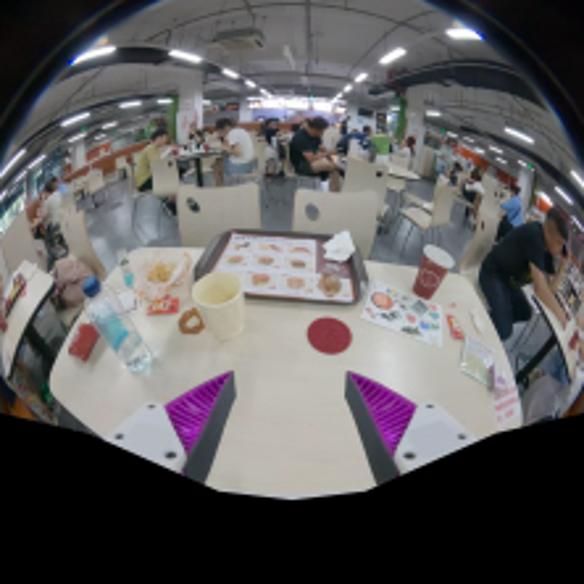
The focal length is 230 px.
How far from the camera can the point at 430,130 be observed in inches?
182.34

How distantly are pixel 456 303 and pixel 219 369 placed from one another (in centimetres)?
62.4

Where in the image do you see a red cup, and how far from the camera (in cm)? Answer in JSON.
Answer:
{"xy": [430, 274], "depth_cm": 48.7}

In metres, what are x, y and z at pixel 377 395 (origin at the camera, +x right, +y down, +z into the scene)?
(0.046, 0.056, 0.109)

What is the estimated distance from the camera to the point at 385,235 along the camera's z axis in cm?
257.0

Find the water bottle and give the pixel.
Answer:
[130, 335]

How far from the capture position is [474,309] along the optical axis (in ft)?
1.697

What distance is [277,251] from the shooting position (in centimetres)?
63.8

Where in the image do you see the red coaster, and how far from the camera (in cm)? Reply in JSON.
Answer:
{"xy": [330, 335], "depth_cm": 44.7}

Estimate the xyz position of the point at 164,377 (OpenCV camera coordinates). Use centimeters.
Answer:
(-23.2, 15.6, 35.0)

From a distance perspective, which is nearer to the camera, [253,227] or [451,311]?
[451,311]

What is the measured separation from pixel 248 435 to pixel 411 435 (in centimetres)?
30.1

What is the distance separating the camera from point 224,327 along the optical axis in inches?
15.57

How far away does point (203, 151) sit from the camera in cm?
216.4

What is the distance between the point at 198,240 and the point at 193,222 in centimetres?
8.3

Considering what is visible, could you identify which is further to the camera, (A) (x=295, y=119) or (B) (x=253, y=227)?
(A) (x=295, y=119)

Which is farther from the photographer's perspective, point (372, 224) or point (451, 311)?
point (372, 224)

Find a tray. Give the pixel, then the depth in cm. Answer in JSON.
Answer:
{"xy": [277, 264], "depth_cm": 59.5}

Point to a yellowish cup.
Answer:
[219, 303]

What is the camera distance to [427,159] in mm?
4924

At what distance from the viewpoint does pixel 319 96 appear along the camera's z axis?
15.558ft

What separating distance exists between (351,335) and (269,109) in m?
7.049
